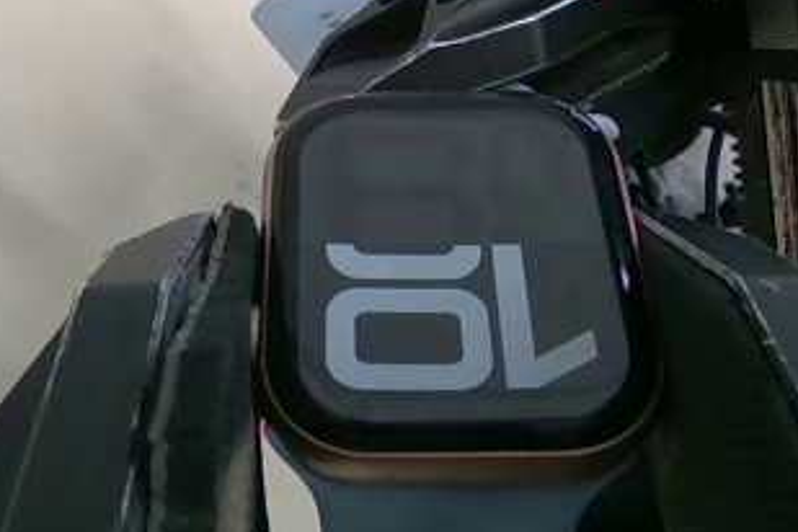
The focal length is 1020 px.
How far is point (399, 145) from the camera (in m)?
0.098
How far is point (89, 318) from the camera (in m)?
0.073
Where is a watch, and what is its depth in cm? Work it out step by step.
Pixel: (453, 308)
Opposite edges: (277, 444), (634, 444)
Span in the image = 634 - 277 = 357 px
Real span ≈ 2.8 cm
Distance = focal length · real span / span in the image = 1020 · 2.8 / 357 = 8.0 cm
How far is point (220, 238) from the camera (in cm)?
9.2
